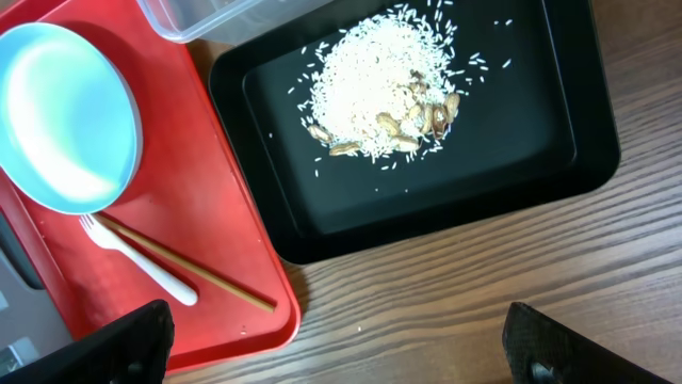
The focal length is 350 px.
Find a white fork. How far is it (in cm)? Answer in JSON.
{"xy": [100, 234], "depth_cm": 37.6}
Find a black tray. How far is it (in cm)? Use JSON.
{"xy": [529, 155], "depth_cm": 27.8}
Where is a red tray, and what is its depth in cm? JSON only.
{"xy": [185, 204], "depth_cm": 35.3}
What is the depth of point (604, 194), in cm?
27.7
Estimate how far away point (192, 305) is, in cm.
38.4
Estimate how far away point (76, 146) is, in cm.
36.1
